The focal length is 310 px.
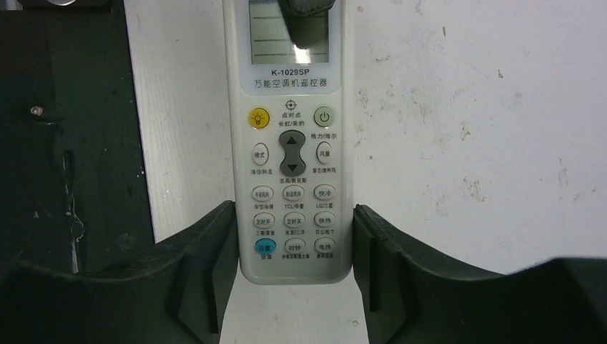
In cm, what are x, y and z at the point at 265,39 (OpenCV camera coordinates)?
(-1.4, -4.9, 11.7)

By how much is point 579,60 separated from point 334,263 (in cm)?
50.9

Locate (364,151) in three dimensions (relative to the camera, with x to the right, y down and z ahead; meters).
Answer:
(0.066, -0.022, 0.336)

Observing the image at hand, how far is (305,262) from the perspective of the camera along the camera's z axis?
0.432 feet

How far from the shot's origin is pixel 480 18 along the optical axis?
0.39 metres

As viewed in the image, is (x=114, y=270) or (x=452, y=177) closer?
(x=114, y=270)

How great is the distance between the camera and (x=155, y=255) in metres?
0.08

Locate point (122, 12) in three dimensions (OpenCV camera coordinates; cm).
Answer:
(-16.7, -14.7, 28.3)

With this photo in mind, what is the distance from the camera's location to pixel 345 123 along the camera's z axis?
12.2 cm

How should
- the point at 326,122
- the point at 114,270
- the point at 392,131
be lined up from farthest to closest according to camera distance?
1. the point at 392,131
2. the point at 326,122
3. the point at 114,270

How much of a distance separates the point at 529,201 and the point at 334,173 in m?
0.38

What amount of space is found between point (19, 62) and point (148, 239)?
183 millimetres

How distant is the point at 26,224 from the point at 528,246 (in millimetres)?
524

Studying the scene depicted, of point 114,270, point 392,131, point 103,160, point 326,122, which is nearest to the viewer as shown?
point 114,270

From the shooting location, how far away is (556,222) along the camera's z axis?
1.301 ft

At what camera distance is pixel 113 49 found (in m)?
0.28

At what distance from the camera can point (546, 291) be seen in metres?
0.04

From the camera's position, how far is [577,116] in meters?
0.42

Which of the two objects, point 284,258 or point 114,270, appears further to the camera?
point 284,258

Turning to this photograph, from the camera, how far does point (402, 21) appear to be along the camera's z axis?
359 millimetres

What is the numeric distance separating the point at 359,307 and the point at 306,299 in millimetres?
58

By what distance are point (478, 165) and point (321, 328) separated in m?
0.26

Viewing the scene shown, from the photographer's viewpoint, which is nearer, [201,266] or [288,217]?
[201,266]
